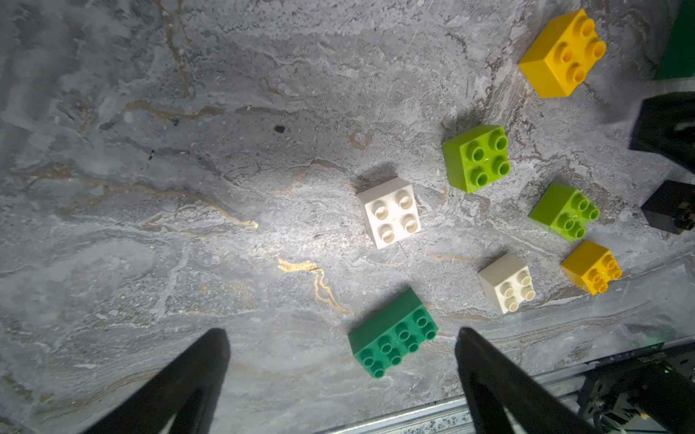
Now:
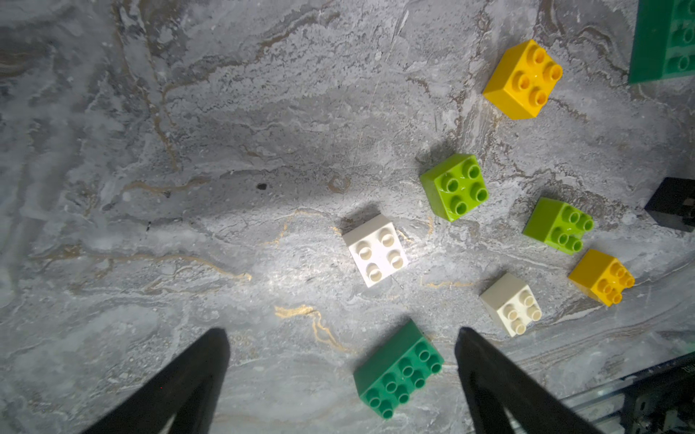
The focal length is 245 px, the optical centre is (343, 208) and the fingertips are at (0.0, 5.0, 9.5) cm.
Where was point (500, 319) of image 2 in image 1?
[496, 296]
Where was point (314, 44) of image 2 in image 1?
out of view
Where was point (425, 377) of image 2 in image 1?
[418, 342]
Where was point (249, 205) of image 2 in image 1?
[263, 147]
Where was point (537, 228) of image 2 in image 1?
[544, 213]
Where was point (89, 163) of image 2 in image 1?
[87, 70]
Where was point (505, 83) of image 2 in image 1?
[547, 53]
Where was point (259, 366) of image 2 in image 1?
[256, 317]
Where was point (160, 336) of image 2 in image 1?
[155, 275]
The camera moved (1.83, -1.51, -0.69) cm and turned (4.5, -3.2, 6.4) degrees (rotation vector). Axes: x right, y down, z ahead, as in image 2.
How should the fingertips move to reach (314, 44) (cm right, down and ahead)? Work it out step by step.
Same point in image 1: out of view, so can't triangulate
Estimated depth ≈ 14.3 cm
Right of the camera ≈ -1.7 cm
Down from the camera ≈ -9.0 cm
Offset = (right, down, depth) − fingertips = (-1.7, -9.0, 14.3) − (0.0, 5.0, 9.5) = (-1.7, -14.0, 4.8) cm
Between the fingers? no
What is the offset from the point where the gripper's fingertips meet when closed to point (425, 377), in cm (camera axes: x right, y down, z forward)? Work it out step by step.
Same point in image 1: (418, 342)
Lens distortion: small
Corrected for the turn = (418, 342) rotated by (-4.5, 3.2, -6.4) degrees = (454, 361)
Shift in x = 454 − 425 = 29 px
Pixels from centre = 454 − 343 = 111 px
Depth = (focal length × move right − pixels from centre × move ahead) ÷ shift = (245 × 1.83 − 111 × (-0.69)) ÷ 29 = (448.35 − (-76.59)) ÷ 29 = 524.94 ÷ 29 = 18.1 cm
Right of the camera ≈ 6.1 cm
Down from the camera ≈ 11.7 cm
Offset = (right, down, depth) − fingertips = (6.1, 11.7, 18.1) − (0.0, 5.0, 9.5) = (6.1, 6.7, 8.6) cm
Between the fingers? no
